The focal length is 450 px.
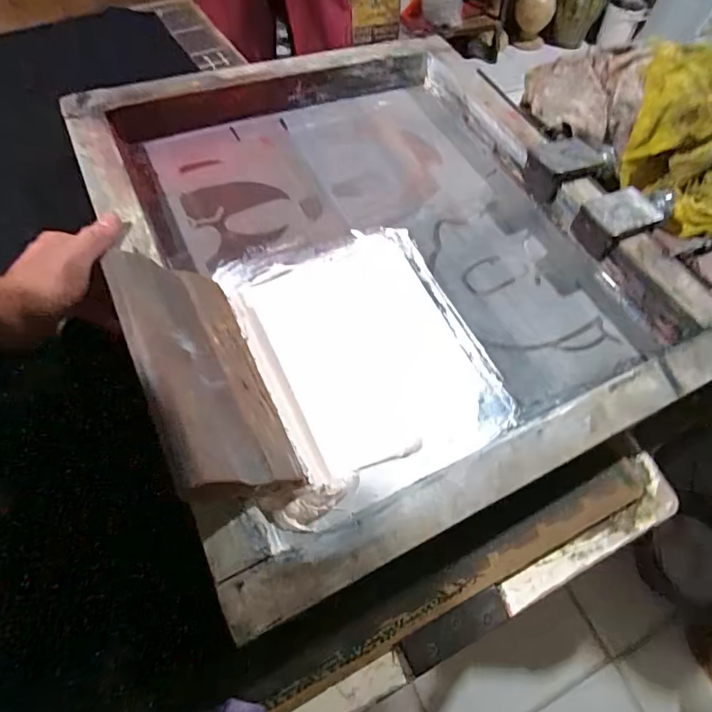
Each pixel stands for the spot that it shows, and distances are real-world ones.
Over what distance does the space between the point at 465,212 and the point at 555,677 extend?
3.018ft

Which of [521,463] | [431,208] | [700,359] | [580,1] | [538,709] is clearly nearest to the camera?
[521,463]

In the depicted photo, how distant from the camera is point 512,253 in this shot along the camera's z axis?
1.569 ft

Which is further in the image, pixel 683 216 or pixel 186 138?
pixel 186 138

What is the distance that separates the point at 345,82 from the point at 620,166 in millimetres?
373

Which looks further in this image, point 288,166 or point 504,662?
point 504,662

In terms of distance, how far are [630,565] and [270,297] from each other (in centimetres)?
99.5

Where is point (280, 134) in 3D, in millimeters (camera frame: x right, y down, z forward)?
(-88, -274, 588)

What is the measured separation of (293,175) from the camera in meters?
0.545

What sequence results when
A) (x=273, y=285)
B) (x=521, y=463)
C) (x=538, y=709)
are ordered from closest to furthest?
(x=521, y=463) < (x=273, y=285) < (x=538, y=709)

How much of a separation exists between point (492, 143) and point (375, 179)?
0.162m

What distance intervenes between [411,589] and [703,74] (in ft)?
1.993

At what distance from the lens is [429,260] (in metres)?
0.474

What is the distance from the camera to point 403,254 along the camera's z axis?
47.9cm

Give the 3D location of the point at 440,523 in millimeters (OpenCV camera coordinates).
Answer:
(59, 115, 292)

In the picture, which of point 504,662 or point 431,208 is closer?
point 431,208

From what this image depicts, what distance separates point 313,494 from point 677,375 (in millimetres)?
315

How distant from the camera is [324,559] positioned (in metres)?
0.282

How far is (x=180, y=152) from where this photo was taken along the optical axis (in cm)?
56.3

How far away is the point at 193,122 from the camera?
581 mm

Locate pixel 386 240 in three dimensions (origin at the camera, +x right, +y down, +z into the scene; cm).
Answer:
(3.7, -12.5, 49.1)

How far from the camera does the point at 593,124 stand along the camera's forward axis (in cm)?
53.8

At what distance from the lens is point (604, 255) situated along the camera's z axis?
1.482ft
